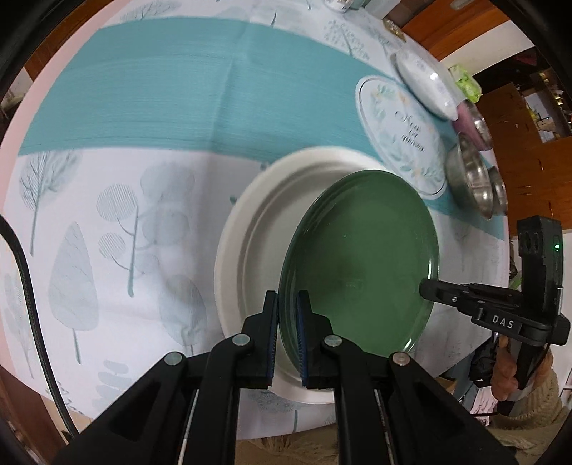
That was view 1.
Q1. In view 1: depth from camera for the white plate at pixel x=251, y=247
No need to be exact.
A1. 149 mm

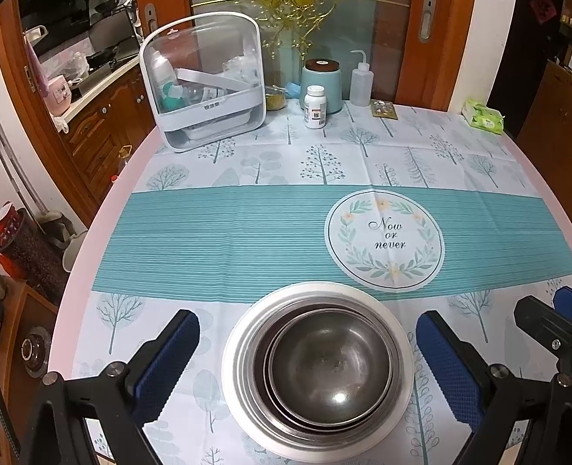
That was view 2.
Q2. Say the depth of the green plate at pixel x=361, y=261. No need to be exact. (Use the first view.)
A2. 160 mm

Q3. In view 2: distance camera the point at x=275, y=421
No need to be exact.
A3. 205 mm

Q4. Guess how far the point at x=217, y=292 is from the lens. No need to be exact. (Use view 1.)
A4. 136 mm

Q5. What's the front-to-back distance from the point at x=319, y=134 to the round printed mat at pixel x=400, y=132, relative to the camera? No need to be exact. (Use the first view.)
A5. 48 mm

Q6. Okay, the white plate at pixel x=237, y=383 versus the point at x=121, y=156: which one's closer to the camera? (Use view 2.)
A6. the white plate at pixel x=237, y=383

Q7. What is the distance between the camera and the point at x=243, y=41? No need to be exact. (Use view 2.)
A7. 477 mm

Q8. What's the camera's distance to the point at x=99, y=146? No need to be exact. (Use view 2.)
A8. 1216 mm

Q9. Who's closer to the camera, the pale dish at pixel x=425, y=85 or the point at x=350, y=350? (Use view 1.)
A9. the point at x=350, y=350

